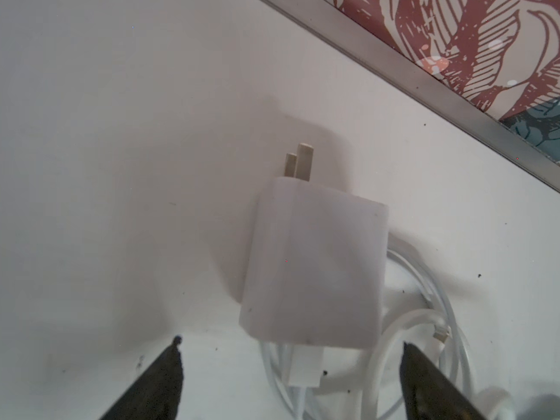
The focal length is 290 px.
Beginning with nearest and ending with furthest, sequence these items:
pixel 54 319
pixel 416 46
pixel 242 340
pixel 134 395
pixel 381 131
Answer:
1. pixel 134 395
2. pixel 54 319
3. pixel 242 340
4. pixel 381 131
5. pixel 416 46

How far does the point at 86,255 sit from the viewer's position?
0.10 metres

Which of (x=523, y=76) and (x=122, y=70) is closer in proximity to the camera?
(x=122, y=70)

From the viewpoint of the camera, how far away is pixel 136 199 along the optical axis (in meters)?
0.11

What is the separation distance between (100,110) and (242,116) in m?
0.05

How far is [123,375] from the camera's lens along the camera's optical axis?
10.5 cm

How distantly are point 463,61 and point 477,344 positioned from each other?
0.555ft

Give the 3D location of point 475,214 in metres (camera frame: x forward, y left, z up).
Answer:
(0.180, -0.125, -0.002)

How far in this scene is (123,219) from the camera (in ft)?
0.34

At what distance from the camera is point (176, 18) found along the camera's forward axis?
112 mm

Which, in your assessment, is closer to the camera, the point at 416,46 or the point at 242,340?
the point at 242,340

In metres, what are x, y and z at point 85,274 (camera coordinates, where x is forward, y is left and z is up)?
(0.101, 0.065, -0.020)

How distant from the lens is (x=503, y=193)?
0.633ft

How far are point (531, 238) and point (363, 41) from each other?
0.18 m

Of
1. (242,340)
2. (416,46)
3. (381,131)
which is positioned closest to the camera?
(242,340)

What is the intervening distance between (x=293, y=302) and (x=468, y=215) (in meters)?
0.14

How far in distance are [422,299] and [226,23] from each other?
0.533ft

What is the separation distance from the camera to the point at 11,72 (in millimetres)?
93

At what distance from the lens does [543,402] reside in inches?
7.99

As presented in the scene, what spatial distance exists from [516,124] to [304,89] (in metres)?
0.20

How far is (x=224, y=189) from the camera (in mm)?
119

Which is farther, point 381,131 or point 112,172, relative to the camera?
point 381,131

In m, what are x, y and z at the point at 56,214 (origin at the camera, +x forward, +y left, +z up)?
(0.098, 0.073, -0.001)
